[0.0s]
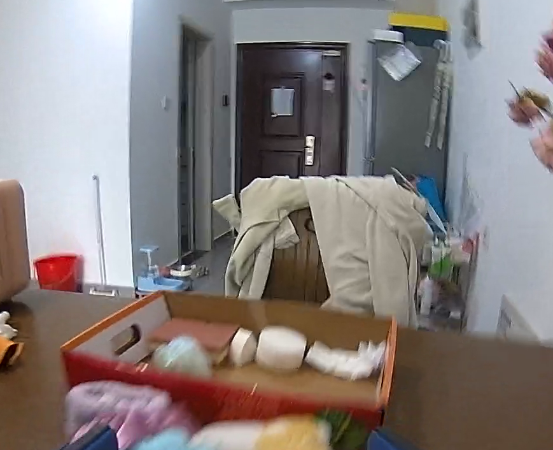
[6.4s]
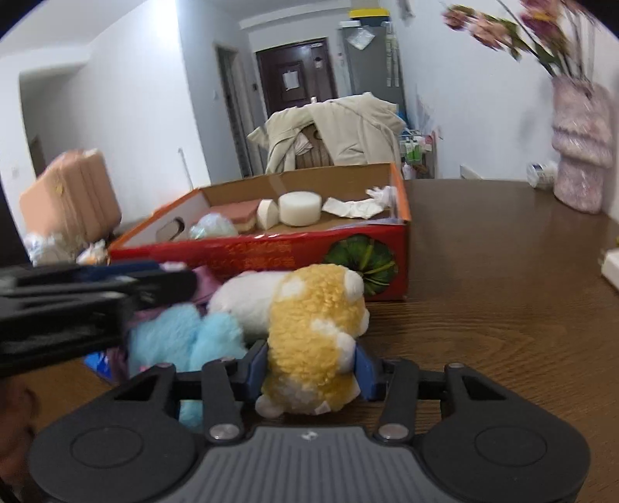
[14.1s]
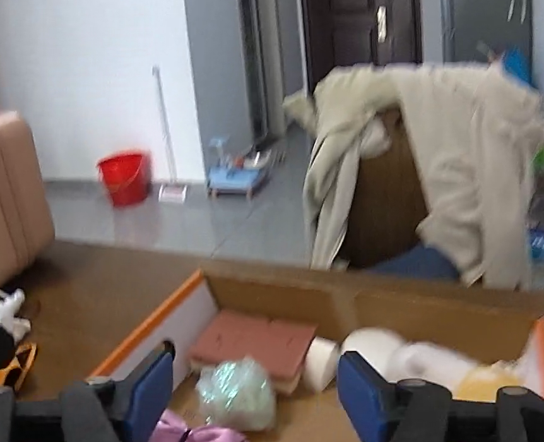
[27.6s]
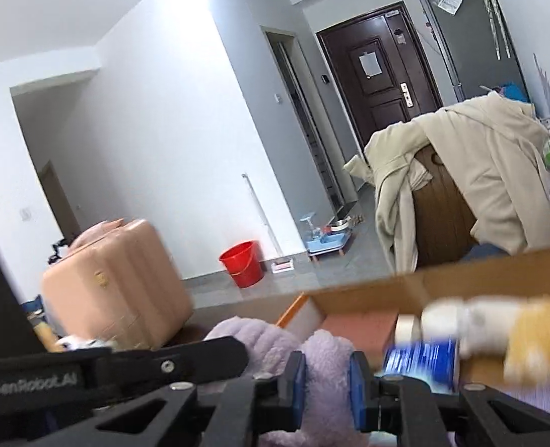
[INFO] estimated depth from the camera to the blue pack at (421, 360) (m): 0.307
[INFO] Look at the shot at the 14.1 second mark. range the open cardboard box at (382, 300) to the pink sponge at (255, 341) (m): 0.116
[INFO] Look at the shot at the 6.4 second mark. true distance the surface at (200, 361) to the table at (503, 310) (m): 0.224
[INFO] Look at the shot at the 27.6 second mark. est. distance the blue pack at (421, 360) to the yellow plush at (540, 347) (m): 0.118
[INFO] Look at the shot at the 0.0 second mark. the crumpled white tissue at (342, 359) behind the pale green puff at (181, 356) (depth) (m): 0.078
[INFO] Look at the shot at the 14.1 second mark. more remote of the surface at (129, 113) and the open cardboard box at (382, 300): surface at (129, 113)
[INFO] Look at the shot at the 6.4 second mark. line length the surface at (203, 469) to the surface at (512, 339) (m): 0.209
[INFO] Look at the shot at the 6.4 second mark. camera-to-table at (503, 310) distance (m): 0.196
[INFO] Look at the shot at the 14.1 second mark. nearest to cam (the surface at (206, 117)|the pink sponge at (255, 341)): pink sponge at (255, 341)
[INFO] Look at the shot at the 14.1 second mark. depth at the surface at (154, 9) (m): 2.493
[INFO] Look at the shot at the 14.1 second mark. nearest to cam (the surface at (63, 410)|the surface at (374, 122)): surface at (63, 410)
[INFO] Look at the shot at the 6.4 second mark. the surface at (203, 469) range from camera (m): 0.043
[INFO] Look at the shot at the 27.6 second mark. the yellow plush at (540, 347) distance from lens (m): 0.212
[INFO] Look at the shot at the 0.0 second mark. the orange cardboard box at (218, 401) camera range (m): 0.384
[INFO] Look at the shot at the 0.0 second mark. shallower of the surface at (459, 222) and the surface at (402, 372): surface at (402, 372)
